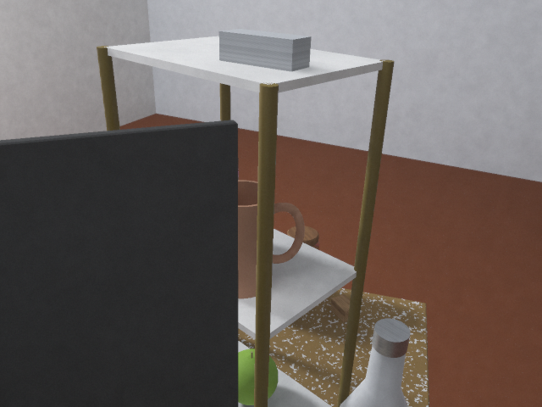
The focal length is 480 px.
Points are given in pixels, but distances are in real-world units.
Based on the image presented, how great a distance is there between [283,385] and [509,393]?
1355 mm

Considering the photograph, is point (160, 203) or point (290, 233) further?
point (290, 233)

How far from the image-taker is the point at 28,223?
312mm

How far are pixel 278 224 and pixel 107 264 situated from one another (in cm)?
247.3

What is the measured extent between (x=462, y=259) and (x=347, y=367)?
209.3 cm

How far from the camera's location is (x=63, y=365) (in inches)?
14.44

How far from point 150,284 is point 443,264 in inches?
92.02

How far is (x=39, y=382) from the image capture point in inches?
14.37

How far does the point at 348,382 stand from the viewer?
65.1 cm

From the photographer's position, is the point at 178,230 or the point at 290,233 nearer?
the point at 178,230

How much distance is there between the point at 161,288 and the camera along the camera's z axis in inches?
14.66

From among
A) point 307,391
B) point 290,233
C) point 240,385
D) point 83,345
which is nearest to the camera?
point 83,345

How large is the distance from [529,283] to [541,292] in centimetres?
7.7

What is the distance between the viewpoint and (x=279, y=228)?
9.079ft

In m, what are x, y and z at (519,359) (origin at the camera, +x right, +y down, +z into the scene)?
(0.966, 0.608, 1.870)

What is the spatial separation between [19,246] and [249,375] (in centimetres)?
42.4

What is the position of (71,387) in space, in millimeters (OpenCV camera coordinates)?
(-157, 145, 378)

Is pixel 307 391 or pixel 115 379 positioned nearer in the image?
pixel 115 379

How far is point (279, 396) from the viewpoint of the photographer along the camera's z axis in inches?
27.96

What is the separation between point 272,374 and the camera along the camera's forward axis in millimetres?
674

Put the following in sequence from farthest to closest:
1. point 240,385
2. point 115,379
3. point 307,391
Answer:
point 307,391 → point 240,385 → point 115,379

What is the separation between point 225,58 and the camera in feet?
1.451

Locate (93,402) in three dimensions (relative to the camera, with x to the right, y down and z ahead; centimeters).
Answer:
(-14.5, 16.2, 39.2)
